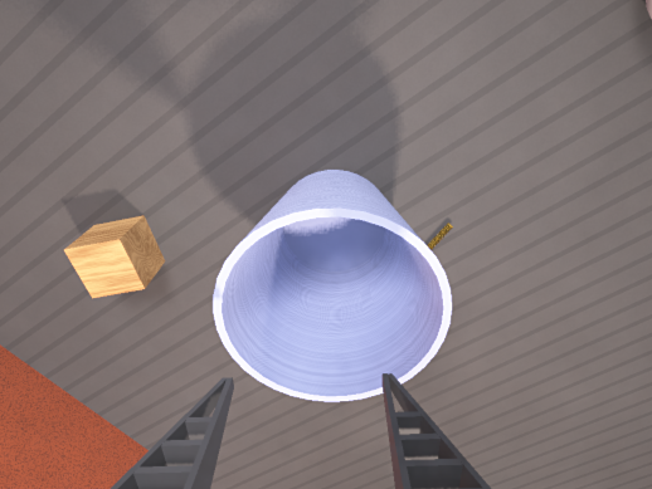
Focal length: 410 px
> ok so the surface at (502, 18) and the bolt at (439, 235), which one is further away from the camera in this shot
bolt at (439, 235)
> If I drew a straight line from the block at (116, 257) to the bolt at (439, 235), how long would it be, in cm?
16.5
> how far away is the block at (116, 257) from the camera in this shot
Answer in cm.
20.5
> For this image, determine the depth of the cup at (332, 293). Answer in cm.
22.0
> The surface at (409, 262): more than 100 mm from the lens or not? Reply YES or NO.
YES
